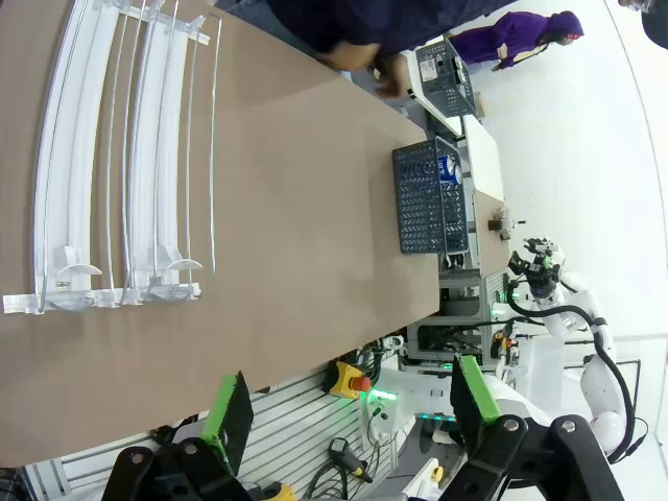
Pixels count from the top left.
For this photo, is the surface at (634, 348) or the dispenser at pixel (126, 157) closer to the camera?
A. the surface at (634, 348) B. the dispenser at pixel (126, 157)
B
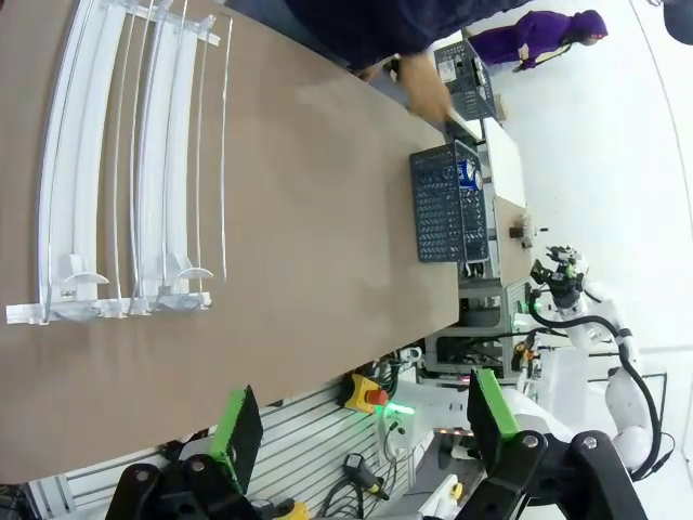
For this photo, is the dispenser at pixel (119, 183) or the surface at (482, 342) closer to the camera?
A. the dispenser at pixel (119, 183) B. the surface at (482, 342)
A
